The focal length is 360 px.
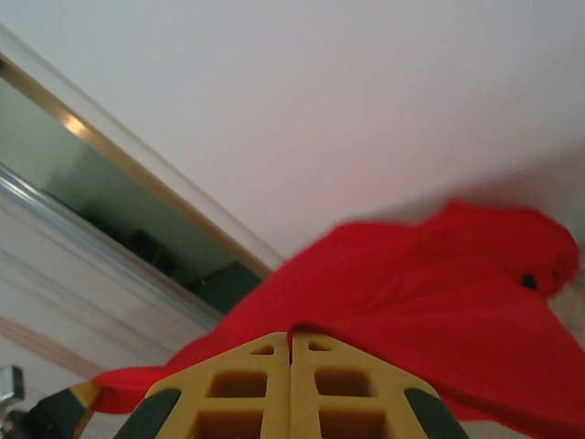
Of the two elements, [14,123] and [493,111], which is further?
[14,123]

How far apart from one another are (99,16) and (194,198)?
371 mm

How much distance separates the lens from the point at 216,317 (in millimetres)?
1003

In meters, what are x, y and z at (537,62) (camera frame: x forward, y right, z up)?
(0.412, 0.285, 0.178)

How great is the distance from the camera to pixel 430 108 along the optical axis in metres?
0.49

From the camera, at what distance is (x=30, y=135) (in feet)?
9.78

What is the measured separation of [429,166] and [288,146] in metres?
0.23

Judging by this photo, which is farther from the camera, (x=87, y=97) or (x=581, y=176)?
(x=87, y=97)

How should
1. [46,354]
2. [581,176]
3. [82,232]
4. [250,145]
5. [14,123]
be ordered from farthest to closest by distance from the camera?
[14,123]
[82,232]
[46,354]
[250,145]
[581,176]

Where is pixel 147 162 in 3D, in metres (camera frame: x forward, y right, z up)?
(0.750, -0.298, 0.115)

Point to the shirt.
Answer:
(411, 293)

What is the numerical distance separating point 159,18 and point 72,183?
332.8 cm

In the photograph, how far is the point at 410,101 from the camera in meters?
0.49

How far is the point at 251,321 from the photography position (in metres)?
0.45

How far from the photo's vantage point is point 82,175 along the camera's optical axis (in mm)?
3168

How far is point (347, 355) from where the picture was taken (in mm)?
76

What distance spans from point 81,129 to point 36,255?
305mm

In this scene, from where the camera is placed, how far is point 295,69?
19.92 inches
